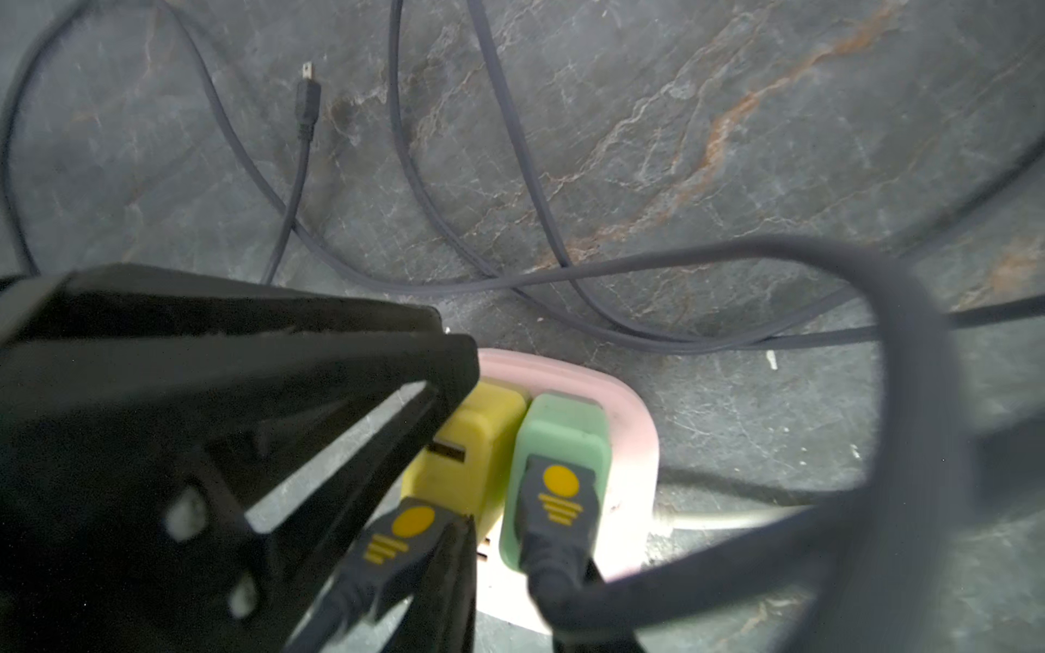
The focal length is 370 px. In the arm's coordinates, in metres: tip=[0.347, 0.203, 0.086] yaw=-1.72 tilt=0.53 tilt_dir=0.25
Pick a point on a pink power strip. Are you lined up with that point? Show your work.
Pink power strip: at (542, 375)
Where the gripper would land: (550, 444)
Offset right in the image ≈ -0.001 m
Offset up in the image ≈ 0.033 m
Image right, in the arm's axes = (cos(yaw), sin(yaw)) = (cos(-1.72), sin(-1.72)) = (-0.149, -0.989)
Image up, in the arm's axes = (-sin(yaw), cos(yaw)) = (0.989, -0.149)
Move = offset right * image right + offset up * image up = -0.001 * (-0.149, -0.989) + 0.033 * (0.989, -0.149) = (0.033, -0.004) m
Goal = tip + move = (0.347, 0.203) + (0.033, -0.004) = (0.380, 0.199) m
Distance to move = sqrt(0.033^2 + (-0.004)^2) = 0.033 m
Lined up (within 0.02 m)? 0.033 >= 0.02, so no
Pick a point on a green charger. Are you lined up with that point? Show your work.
Green charger: at (564, 431)
Where the gripper would land: (550, 444)
Offset right in the image ≈ 0.012 m
Offset up in the image ≈ 0.024 m
Image right, in the arm's axes = (cos(yaw), sin(yaw)) = (cos(-1.72), sin(-1.72)) = (-0.149, -0.989)
Image up, in the arm's axes = (-sin(yaw), cos(yaw)) = (0.989, -0.149)
Move = offset right * image right + offset up * image up = 0.012 * (-0.149, -0.989) + 0.024 * (0.989, -0.149) = (0.022, -0.015) m
Goal = tip + move = (0.347, 0.203) + (0.022, -0.015) = (0.369, 0.188) m
Distance to move = sqrt(0.022^2 + (-0.015)^2) = 0.027 m
Lined up (within 0.02 m)? 0.027 >= 0.02, so no
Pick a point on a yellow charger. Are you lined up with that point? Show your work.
Yellow charger: at (459, 474)
Where the gripper would land: (550, 444)
Offset right in the image ≈ -0.016 m
Offset up in the image ≈ 0.013 m, ignoring height (the point only appears below the landing spot because of the viewpoint)
Image right, in the arm's axes = (cos(yaw), sin(yaw)) = (cos(-1.72), sin(-1.72)) = (-0.149, -0.989)
Image up, in the arm's axes = (-sin(yaw), cos(yaw)) = (0.989, -0.149)
Move = offset right * image right + offset up * image up = -0.016 * (-0.149, -0.989) + 0.013 * (0.989, -0.149) = (0.015, 0.014) m
Goal = tip + move = (0.347, 0.203) + (0.015, 0.014) = (0.362, 0.217) m
Distance to move = sqrt(0.015^2 + 0.014^2) = 0.021 m
Lined up (within 0.02 m)? 0.021 >= 0.02, so no
